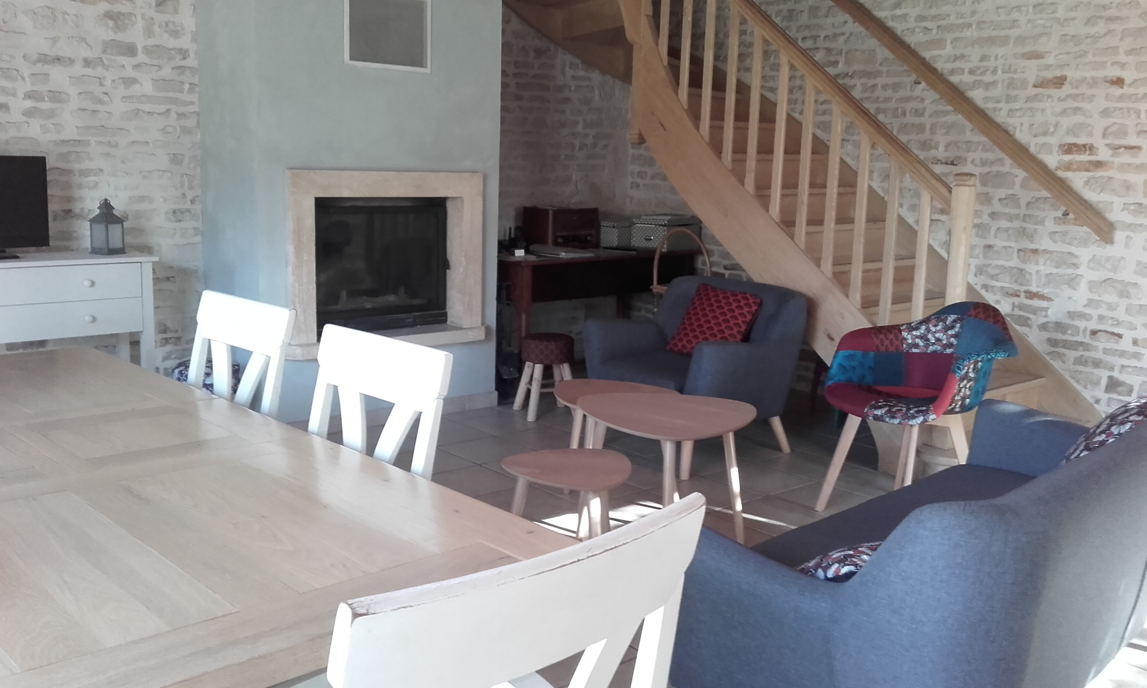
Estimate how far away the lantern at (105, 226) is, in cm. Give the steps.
Endpoints: (105, 198), (107, 254)
Real size ≈ 23.9 cm
Size in pixels = sqrt((107 - 105)^2 + (254 - 198)^2) = 56 px
Focal length ≈ 960 px
Distance = focal length * real size / size in pixels = 960 * 23.9 / 56 = 409.7 cm
